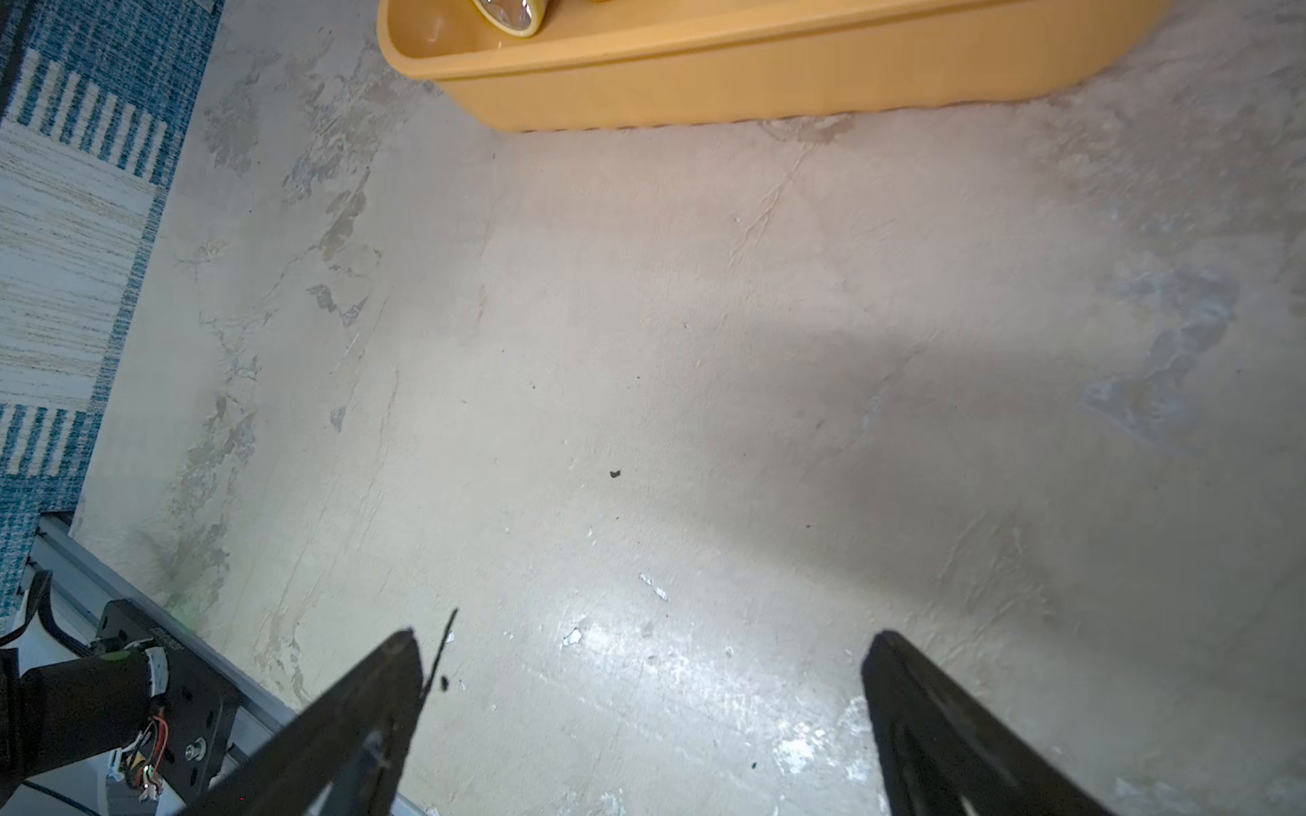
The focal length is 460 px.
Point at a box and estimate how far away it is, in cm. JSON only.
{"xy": [706, 78], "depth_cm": 20.0}
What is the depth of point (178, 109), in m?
0.549
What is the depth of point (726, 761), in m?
0.190
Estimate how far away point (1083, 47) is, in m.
0.156
